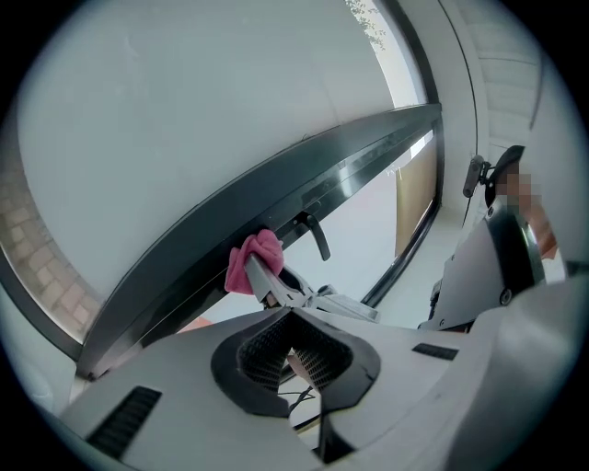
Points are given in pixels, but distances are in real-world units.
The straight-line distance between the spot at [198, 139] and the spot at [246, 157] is 3.9 inches.
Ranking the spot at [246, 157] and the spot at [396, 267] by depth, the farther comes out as the spot at [396, 267].
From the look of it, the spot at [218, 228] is 9.2 inches from the camera.
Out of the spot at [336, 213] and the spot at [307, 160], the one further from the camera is the spot at [336, 213].
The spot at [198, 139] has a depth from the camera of 7.9 inches.
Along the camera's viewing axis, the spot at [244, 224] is 9.7 inches out.
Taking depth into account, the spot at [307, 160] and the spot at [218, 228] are 8.7 inches apart.
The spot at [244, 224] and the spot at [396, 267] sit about 37.8 inches from each other.
